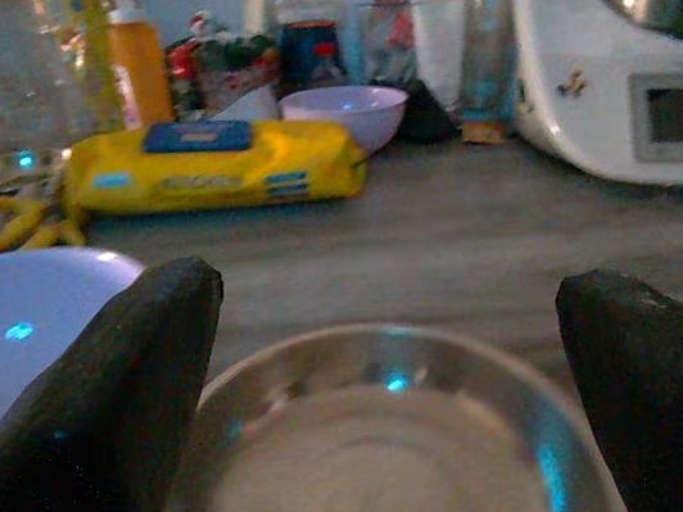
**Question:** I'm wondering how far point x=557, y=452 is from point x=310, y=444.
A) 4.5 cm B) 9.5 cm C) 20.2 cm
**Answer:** B

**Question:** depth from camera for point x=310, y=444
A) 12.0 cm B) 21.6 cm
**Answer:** B

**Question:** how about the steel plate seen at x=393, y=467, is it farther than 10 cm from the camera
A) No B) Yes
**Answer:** B

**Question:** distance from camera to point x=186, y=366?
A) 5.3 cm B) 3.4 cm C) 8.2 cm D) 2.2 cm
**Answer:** C

